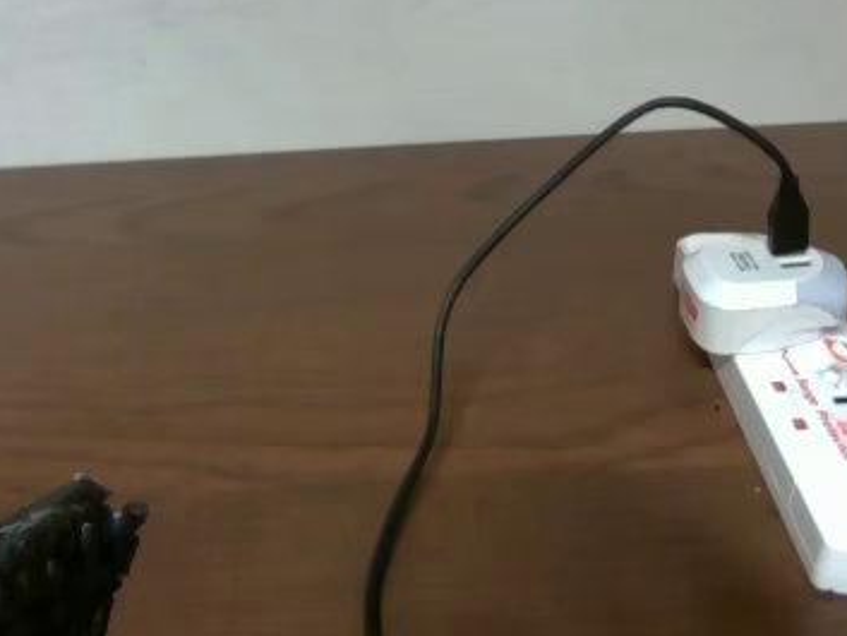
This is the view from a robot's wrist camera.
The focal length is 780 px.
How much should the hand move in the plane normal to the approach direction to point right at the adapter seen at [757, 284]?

It's 114 millimetres to the right and 75 millimetres down.

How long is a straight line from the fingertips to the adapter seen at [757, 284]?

264 millimetres in a straight line.

